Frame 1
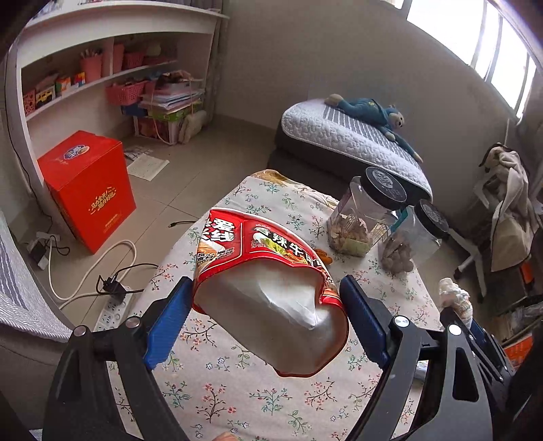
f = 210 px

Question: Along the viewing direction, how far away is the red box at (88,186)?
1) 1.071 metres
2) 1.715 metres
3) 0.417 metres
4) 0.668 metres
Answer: 3

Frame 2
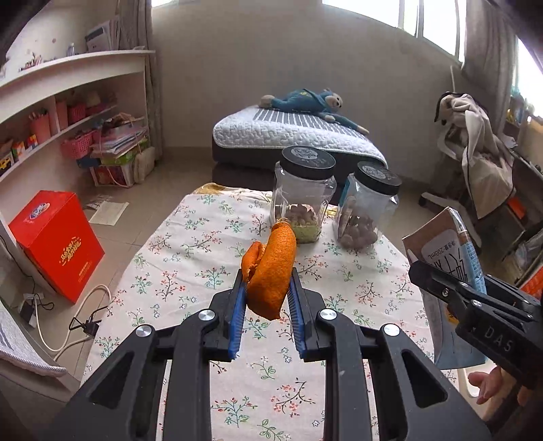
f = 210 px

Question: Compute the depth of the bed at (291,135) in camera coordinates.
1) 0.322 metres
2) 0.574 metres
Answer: 2

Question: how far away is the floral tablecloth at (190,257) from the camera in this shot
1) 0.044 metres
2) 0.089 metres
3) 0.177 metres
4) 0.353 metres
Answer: 4

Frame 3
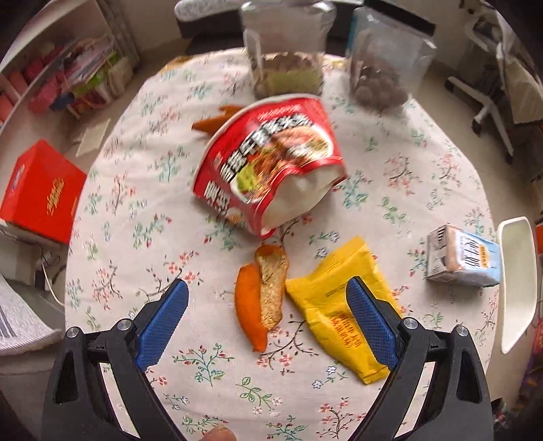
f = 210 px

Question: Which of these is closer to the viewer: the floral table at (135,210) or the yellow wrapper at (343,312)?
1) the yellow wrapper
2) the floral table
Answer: 1

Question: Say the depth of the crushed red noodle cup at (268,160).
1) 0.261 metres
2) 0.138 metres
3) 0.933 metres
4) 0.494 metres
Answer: 2

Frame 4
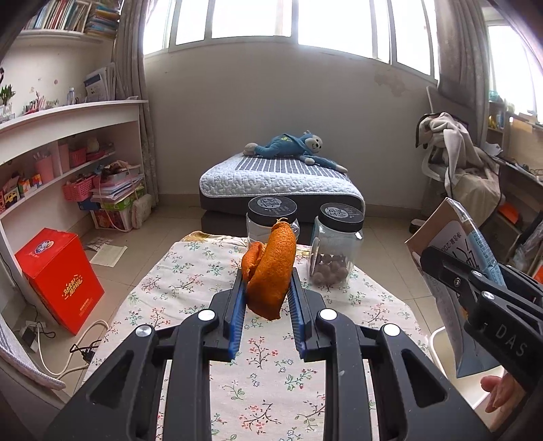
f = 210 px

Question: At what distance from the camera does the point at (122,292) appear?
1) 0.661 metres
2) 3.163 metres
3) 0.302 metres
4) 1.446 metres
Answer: 1

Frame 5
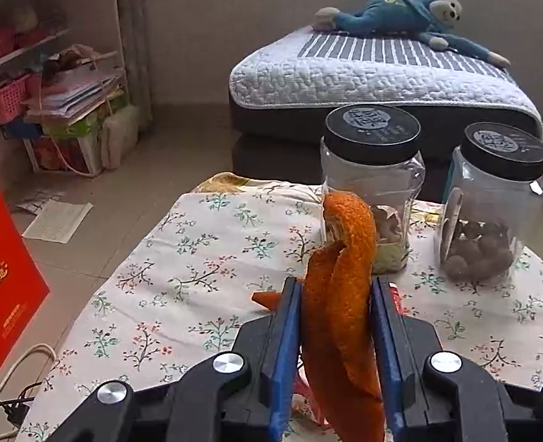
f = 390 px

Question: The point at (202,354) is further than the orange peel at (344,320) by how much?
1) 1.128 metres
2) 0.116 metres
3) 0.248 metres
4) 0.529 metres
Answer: 3

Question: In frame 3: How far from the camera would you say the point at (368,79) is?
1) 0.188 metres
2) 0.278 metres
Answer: 1

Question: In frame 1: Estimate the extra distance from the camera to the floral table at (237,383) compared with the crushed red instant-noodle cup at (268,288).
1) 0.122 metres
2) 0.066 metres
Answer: 1

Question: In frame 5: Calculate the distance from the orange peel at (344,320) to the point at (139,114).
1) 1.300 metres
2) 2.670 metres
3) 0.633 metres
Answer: 1

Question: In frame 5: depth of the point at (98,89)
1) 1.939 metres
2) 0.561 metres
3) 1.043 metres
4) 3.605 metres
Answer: 3

